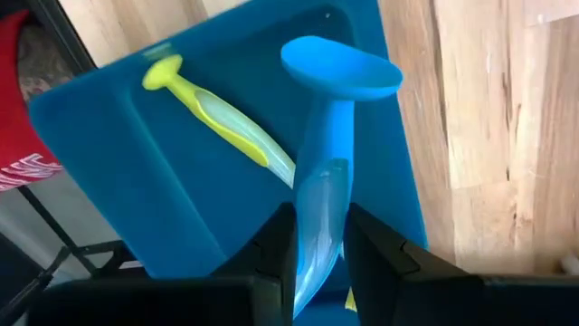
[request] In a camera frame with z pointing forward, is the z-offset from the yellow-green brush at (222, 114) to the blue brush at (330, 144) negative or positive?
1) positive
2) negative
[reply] 2) negative
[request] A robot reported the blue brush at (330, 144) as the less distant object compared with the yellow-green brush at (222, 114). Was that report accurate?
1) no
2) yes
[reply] 2) yes
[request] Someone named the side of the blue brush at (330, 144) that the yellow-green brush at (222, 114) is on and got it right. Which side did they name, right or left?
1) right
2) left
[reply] 2) left
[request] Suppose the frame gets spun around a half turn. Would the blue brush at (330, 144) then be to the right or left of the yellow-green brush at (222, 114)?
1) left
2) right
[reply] 1) left
